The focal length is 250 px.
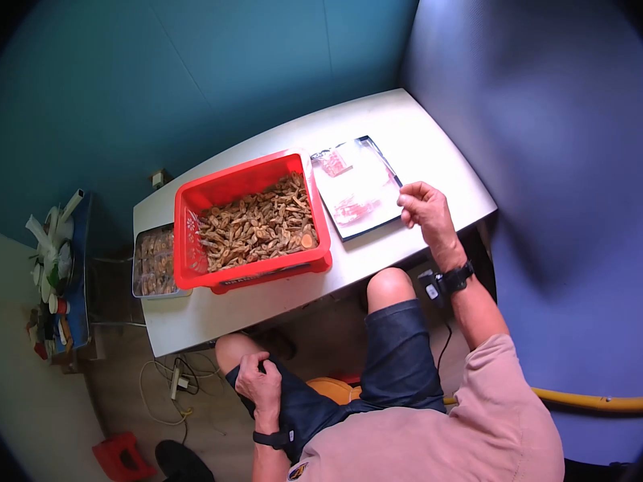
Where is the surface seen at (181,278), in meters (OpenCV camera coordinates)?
(-0.256, 0.068, 0.394)

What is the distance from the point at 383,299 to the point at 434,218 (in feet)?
0.619

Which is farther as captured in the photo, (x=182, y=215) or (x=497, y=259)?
(x=497, y=259)

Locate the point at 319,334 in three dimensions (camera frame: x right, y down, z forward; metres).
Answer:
(-0.009, 0.353, 0.884)

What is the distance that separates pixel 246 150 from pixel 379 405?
0.694m

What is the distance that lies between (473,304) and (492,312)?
0.121ft

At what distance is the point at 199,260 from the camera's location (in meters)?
0.477

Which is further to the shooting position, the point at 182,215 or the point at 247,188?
the point at 247,188

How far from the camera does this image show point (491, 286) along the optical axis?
0.594m

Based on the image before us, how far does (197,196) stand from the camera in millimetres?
477

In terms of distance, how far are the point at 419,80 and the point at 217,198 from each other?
63.1 cm

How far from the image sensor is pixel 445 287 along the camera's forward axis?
374 mm

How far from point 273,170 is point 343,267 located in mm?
247

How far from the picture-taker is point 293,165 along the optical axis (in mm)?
470

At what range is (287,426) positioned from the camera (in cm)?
38.9

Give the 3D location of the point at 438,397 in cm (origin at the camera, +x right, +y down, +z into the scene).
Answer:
(25.6, 34.3, 41.6)

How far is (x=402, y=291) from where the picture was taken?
1.481ft

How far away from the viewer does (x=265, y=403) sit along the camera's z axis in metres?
0.371

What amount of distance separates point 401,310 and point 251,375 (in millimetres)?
309

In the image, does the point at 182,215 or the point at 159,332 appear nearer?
the point at 182,215

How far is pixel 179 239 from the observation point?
42.8 cm
